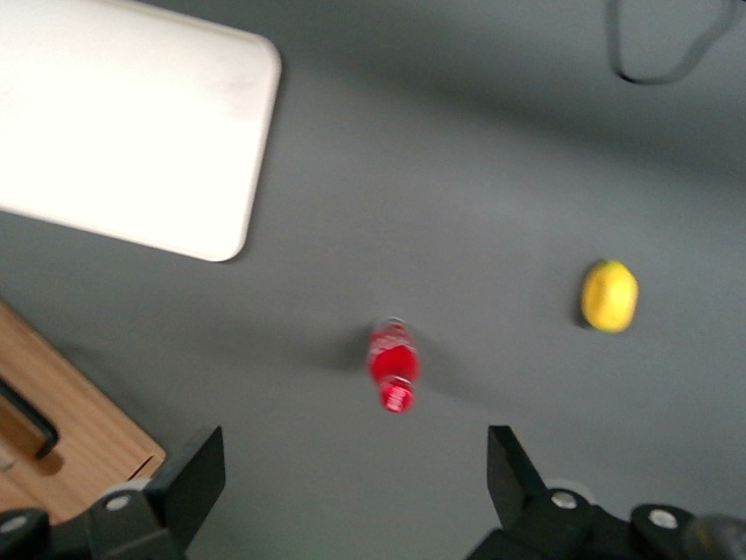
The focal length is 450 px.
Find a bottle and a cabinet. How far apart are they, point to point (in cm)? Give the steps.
Bottle: at (394, 364), depth: about 44.5 cm
Cabinet: at (70, 408), depth: about 54.5 cm
Difference in the image plane: about 40.0 cm
Depth difference = 54.5 - 44.5 = 10.0 cm
Total distance = sqrt(difference in the image plane^2 + depth difference^2) = sqrt(40.0^2 + 10.0^2) = 41.2 cm
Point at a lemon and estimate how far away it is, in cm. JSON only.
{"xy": [610, 295], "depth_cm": 52.6}
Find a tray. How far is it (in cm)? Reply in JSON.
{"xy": [222, 141], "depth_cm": 54.2}
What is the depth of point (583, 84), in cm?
53.1
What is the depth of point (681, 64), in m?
0.528
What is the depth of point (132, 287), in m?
0.575
